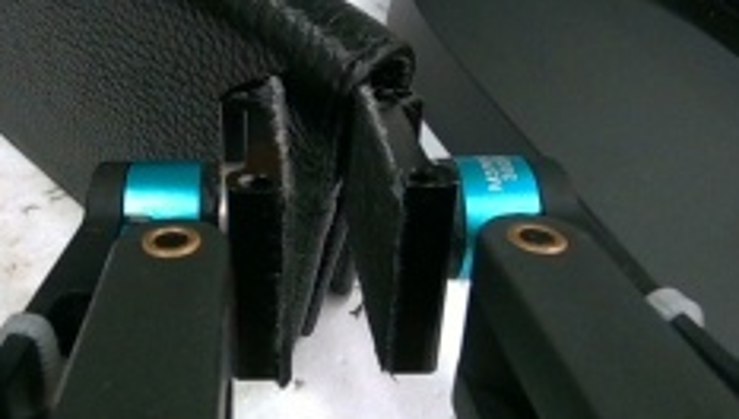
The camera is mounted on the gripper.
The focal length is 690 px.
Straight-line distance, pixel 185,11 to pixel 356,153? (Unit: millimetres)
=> Roughly 37mm.
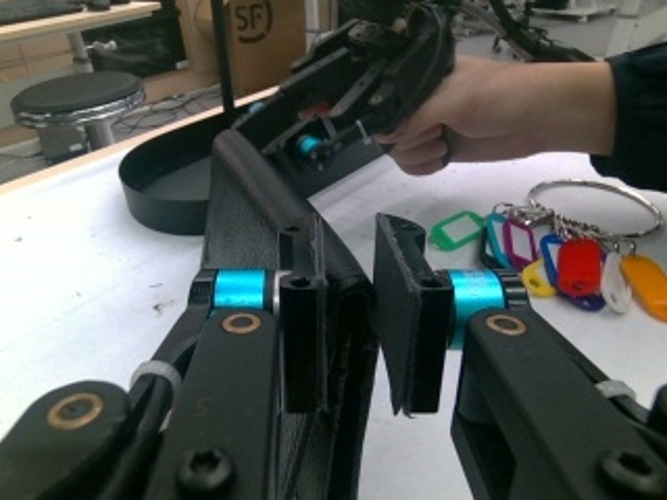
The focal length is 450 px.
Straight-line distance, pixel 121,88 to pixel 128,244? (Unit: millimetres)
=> Roughly 941mm.
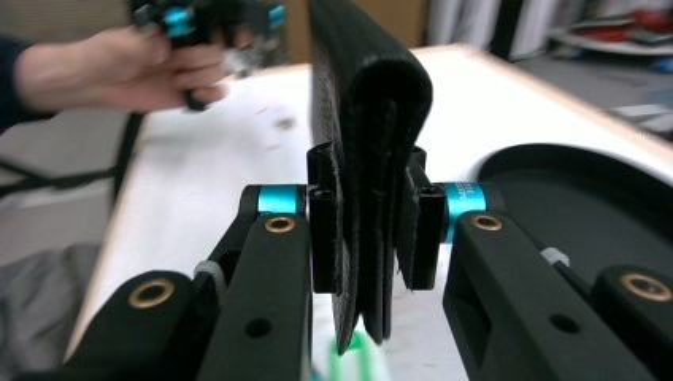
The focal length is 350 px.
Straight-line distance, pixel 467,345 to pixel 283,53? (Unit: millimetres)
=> Roughly 2207mm.
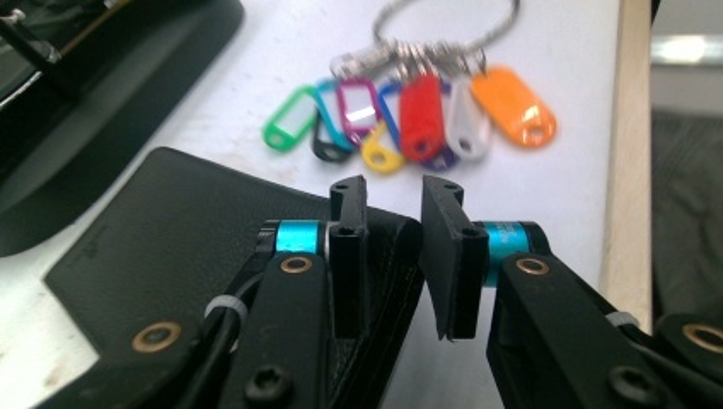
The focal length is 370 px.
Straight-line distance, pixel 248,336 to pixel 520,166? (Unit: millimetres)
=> Roughly 136mm.
